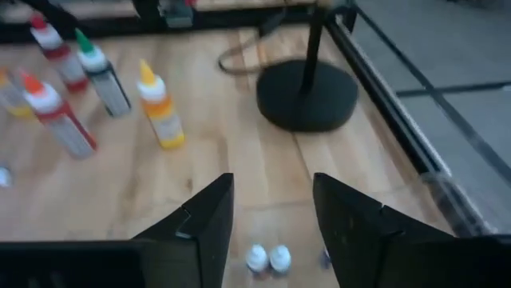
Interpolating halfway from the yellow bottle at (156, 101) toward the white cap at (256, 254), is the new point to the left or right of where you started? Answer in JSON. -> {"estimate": "right"}
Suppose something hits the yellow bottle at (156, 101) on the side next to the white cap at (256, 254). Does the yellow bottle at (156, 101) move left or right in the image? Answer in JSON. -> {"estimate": "left"}
